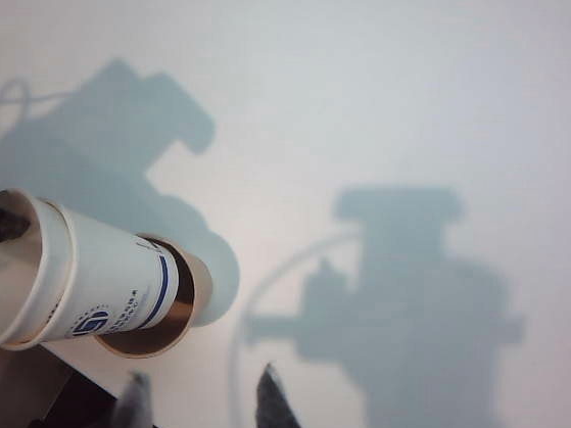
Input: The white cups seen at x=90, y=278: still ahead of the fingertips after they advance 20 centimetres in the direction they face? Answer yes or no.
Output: No
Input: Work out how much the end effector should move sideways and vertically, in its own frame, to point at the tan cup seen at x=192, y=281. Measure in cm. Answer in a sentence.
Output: The gripper should go 3.1 centimetres to the left and 11.8 centimetres down.
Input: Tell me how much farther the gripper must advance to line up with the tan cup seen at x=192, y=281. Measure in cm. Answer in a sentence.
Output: The remaining forward travel before the fingers are even with the tan cup seen at x=192, y=281 is 15.8 centimetres.
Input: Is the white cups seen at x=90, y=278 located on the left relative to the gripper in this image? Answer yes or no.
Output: Yes
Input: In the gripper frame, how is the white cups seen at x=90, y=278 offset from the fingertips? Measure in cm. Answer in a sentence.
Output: Move 6.5 centimetres to the left, 6.0 centimetres down and 9.6 centimetres forward.
